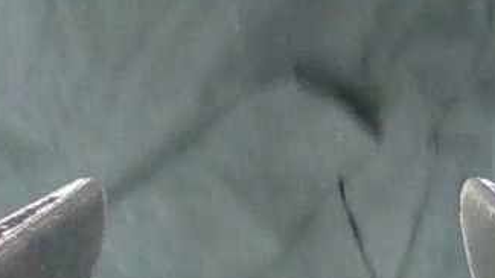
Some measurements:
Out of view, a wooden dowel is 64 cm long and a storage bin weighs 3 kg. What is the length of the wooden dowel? 64 cm
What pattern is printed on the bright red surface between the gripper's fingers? The surface isn't bright red; it is a dull grey-green with dark creases or streaks.
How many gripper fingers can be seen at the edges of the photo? Two fingers
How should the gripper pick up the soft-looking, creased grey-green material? Pinch a raised fold gently
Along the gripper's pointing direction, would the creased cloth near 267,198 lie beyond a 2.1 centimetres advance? Yes.
